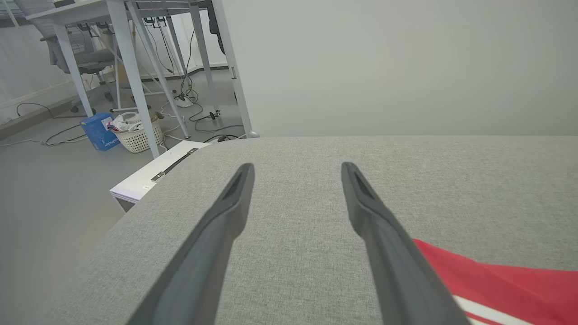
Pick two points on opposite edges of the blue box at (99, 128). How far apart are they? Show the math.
True size ~ 23.5 cm
Opposite edges: (94, 115), (108, 148)
Size in the image = sqrt((108 - 94)**2 + (148 - 115)**2) = 36 px
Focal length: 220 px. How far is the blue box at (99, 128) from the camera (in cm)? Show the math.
Distance = focal length * true size / size in the image = 220 * 23.5 / 36 = 143.6 cm
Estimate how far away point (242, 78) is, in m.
0.656
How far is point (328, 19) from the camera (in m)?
0.509
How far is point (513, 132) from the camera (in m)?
0.526
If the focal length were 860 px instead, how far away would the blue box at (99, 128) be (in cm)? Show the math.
Distance = focal length * true size / size in the image = 860 * 23.5 / 36 = 561.4 cm
